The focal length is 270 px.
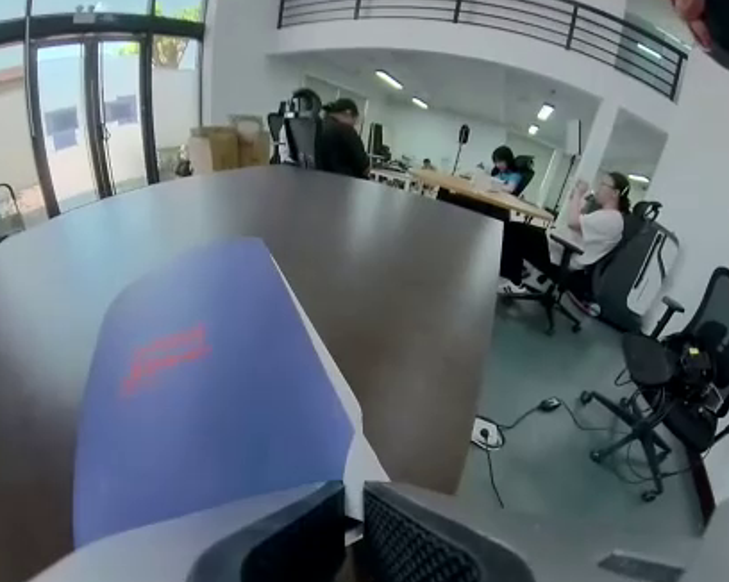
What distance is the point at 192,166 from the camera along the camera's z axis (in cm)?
352.4

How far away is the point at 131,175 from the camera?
3.240 metres

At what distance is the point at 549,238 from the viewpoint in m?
1.678

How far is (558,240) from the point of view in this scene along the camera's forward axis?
155.9cm

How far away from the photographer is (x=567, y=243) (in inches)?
58.94

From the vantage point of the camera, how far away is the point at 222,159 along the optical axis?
11.835ft

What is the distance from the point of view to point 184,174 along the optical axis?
3.669m

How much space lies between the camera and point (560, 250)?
1.629 metres

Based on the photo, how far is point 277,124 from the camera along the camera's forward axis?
2.696 metres
